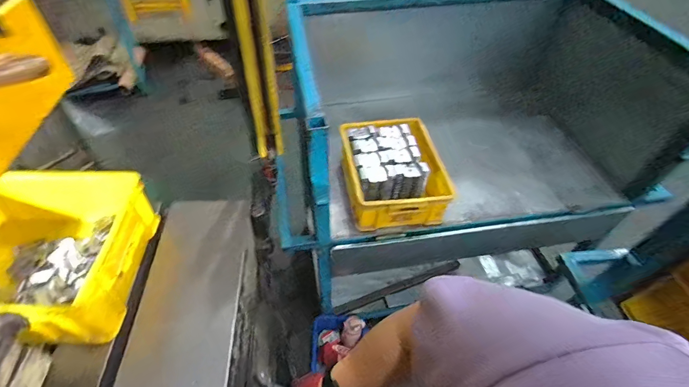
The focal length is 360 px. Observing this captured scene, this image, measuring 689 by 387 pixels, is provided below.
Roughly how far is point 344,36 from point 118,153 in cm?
147.3

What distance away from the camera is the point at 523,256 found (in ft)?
5.210

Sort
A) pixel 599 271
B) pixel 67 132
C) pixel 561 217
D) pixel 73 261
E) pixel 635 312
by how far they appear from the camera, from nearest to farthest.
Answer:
pixel 73 261, pixel 635 312, pixel 599 271, pixel 561 217, pixel 67 132

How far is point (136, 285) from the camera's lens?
0.602 metres

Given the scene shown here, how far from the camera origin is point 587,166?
118.2 centimetres

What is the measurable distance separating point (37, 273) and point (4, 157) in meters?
0.430

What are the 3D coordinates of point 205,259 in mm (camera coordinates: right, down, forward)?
(-252, 119, 632)

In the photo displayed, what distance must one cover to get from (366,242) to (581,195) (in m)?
0.718

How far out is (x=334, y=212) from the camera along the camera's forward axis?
1091 mm

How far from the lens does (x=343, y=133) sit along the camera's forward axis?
1.111m

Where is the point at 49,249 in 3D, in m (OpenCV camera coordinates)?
(-0.557, 0.106, 0.642)

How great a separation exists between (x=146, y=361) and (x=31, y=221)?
0.421 metres

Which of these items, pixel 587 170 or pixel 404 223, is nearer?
pixel 404 223

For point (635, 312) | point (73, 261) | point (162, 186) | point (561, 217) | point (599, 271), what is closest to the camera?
point (73, 261)

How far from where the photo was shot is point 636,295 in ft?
2.781

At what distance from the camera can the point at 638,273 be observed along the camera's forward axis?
829mm

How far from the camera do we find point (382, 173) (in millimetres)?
1021

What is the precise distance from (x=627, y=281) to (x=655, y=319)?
0.093 meters

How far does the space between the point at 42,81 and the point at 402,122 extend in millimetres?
952

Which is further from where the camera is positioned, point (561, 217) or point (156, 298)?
point (561, 217)

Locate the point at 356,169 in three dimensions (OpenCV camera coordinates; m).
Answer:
(0.030, -0.068, 1.003)

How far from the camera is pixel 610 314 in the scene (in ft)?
2.925
